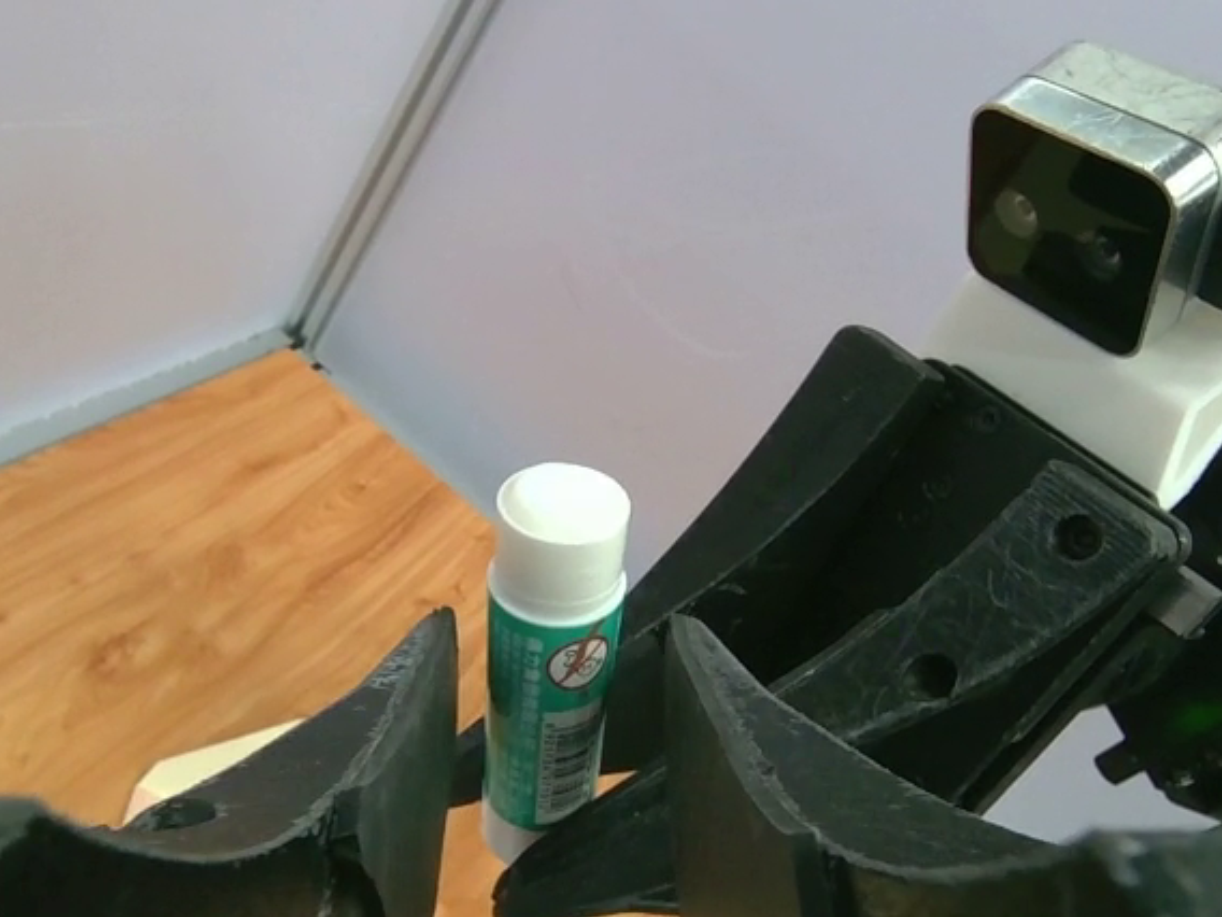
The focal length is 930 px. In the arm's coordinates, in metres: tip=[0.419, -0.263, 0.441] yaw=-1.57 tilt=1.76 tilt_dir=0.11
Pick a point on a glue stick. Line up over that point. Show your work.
Glue stick: pixel (556, 668)
Where the gripper would land: below the image
Offset right in the image ~ -0.003 m
Offset up in the image ~ -0.013 m (measured in the arm's xy plane; from this camera angle, the point appears above the landing spot)
Image right, in the arm's axes = (cos(yaw), sin(yaw)) = (cos(-1.57), sin(-1.57)) = (0.001, -1.000)
Image up, in the arm's axes = (-sin(yaw), cos(yaw)) = (1.000, 0.001)
Move = offset right * image right + offset up * image up = -0.003 * (0.001, -1.000) + (-0.013) * (1.000, 0.001) = (-0.013, 0.003) m
Target = tip + move = (0.419, -0.263) + (-0.013, 0.003) = (0.406, -0.260) m
Length of the move = sqrt((-0.013)**2 + 0.003**2) = 0.013 m
Lined up to begin with (within 0.02 m)? 0.013 < 0.02, so yes
